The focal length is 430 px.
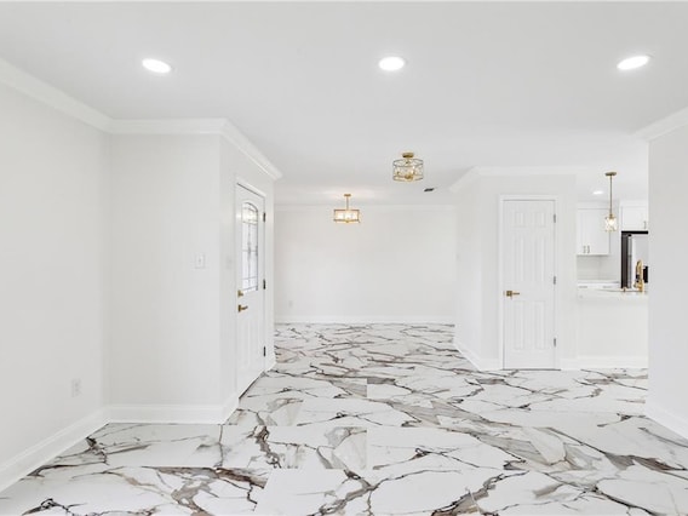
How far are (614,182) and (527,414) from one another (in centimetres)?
424

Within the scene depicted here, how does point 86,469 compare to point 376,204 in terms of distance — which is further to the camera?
point 376,204

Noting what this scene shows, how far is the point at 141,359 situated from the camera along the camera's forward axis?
3629 millimetres

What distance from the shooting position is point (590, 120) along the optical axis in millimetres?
3453

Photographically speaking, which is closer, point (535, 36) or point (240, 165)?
point (535, 36)

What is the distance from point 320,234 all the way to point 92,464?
6.53 m

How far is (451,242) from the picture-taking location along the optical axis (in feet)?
29.3

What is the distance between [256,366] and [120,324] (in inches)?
63.4

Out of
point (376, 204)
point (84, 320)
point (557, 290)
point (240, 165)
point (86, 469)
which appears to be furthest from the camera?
point (376, 204)

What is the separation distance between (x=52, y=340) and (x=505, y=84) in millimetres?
3471

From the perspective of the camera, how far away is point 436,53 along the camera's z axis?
2.32 meters

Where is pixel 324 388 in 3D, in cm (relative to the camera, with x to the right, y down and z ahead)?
(-21, 138, 455)

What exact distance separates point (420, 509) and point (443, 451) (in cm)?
76

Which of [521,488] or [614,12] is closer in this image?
[614,12]

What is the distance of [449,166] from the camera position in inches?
204

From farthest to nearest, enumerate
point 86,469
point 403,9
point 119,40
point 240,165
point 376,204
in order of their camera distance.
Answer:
point 376,204
point 240,165
point 86,469
point 119,40
point 403,9

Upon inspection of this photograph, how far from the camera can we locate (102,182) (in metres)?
3.55

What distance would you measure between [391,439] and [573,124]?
294 centimetres

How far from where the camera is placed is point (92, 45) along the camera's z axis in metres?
2.30

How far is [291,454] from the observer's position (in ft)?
9.79

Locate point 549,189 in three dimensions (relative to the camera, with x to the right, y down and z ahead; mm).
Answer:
(2517, -838, 5210)

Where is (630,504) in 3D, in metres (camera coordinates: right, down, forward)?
(1.58, 1.36, 2.33)

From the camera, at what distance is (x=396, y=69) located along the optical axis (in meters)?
2.52
